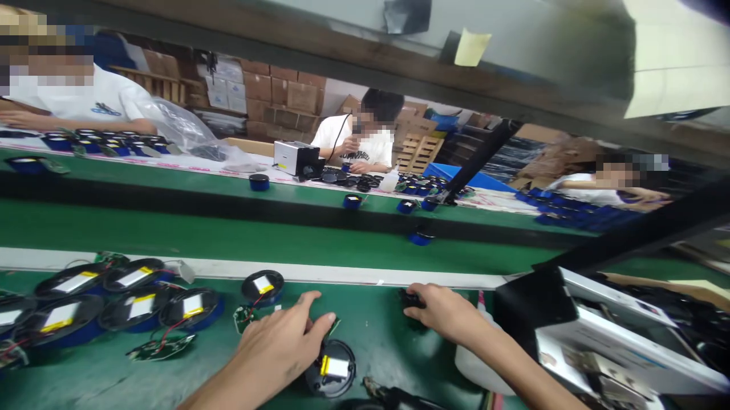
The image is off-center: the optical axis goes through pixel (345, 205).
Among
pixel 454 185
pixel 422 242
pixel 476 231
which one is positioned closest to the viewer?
pixel 422 242

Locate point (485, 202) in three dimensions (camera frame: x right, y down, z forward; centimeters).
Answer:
(67.9, -2.1, 87.3)

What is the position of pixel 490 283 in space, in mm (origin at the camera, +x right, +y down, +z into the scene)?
(322, 229, 401)

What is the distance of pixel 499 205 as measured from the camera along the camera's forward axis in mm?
876

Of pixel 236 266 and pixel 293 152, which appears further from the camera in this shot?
pixel 293 152

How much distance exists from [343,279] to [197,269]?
10.47 inches

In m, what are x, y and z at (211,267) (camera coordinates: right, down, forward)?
(-0.247, 0.149, 0.329)

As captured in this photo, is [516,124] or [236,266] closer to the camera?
[236,266]

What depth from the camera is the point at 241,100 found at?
8.410ft

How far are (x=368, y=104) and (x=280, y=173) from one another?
1.732 ft

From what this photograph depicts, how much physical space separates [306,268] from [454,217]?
58.4cm

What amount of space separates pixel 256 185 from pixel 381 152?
73.9 centimetres

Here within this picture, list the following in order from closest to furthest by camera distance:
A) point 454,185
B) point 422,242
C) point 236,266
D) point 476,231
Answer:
point 236,266, point 422,242, point 476,231, point 454,185

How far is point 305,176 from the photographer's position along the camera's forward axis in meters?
0.704

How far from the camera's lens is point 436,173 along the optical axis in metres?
1.414

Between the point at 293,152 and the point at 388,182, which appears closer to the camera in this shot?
the point at 293,152

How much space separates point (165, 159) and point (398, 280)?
0.910 m

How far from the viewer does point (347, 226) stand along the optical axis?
1.926ft

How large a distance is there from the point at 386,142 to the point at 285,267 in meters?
0.989

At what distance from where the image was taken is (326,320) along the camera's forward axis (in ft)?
0.767

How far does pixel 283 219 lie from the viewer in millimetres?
573

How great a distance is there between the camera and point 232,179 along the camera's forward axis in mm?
646

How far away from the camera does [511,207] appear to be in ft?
2.955
